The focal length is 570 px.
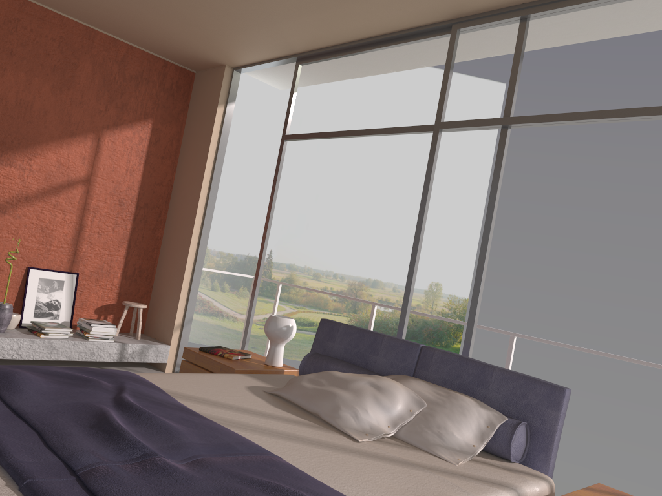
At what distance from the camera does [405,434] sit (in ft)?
8.58

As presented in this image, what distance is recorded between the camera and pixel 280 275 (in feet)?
74.4

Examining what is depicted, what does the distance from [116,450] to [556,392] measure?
1.94 m

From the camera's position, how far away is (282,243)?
74.5 feet

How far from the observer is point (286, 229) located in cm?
2275

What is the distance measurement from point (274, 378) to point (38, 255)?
3.06m

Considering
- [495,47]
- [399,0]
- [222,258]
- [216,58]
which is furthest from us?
[222,258]

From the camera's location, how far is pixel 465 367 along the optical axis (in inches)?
119

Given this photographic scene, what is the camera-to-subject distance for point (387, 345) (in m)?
3.41

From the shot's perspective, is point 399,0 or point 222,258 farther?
point 222,258

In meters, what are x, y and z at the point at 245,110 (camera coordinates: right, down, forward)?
(-3.37, -5.45, 22.74)

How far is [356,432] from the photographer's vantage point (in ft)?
8.37

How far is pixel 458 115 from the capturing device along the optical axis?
23539mm

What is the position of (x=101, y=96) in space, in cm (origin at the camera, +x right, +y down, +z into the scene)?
(-222, -147, 557)

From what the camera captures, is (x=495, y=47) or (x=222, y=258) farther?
(x=222, y=258)

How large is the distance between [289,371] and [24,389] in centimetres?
195

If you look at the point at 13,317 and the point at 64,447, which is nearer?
the point at 64,447

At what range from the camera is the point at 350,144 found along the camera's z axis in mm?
23081

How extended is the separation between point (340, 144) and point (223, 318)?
328 inches

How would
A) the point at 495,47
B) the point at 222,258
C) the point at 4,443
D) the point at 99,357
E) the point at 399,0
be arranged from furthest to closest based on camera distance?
the point at 222,258 → the point at 99,357 → the point at 495,47 → the point at 399,0 → the point at 4,443

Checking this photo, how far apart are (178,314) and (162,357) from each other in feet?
1.45

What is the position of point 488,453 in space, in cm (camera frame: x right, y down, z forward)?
(74, 96, 268)

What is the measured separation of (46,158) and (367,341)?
362 cm
